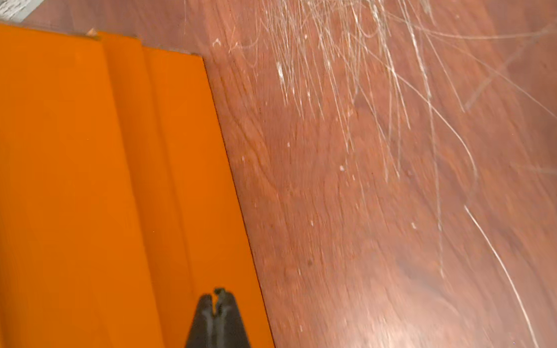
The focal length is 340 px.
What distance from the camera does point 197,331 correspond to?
0.084 metres

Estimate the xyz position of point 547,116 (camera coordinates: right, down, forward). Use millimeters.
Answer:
(145, -32, 210)

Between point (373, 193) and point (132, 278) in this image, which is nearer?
point (132, 278)

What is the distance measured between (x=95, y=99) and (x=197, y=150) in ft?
0.305

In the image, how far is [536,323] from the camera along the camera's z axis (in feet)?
0.761

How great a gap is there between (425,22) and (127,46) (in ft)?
0.627

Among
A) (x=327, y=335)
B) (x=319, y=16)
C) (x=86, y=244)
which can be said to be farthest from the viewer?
(x=327, y=335)

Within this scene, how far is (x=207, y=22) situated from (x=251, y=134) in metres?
0.103

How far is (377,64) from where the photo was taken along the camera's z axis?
0.237m

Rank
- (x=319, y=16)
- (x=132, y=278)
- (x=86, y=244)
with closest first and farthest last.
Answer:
(x=86, y=244)
(x=132, y=278)
(x=319, y=16)

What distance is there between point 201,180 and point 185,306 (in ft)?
0.261

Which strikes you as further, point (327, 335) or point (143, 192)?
point (327, 335)

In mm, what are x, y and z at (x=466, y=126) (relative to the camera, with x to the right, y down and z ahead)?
(111, -29, 225)

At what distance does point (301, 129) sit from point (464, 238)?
4.74 inches

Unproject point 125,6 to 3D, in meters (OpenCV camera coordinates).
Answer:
(-0.163, -0.167, 0.320)

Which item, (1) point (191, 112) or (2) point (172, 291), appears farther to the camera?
(1) point (191, 112)

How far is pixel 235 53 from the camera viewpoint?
0.905 ft

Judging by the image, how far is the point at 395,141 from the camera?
241mm

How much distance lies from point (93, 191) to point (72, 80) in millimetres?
54

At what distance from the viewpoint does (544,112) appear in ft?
0.690

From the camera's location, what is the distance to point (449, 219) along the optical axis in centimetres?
23.8

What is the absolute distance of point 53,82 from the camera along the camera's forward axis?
0.145 meters

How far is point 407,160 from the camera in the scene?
24.1 centimetres
